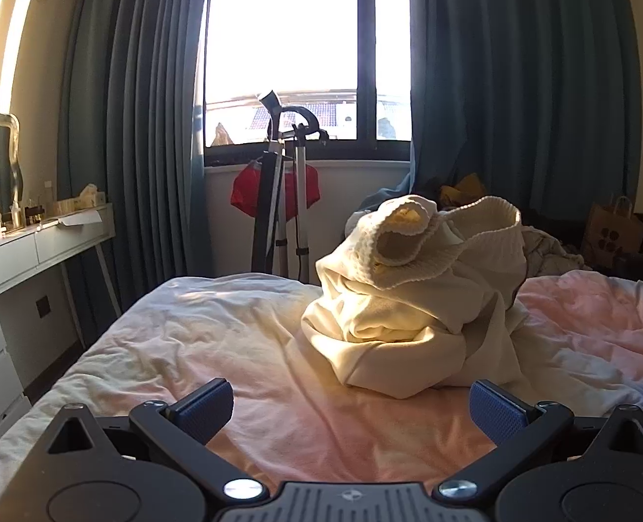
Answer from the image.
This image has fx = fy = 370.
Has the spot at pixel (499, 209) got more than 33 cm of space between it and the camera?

Yes

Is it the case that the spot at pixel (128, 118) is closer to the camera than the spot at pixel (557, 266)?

No

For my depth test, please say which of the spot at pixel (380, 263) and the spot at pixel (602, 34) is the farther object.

spot at pixel (602, 34)

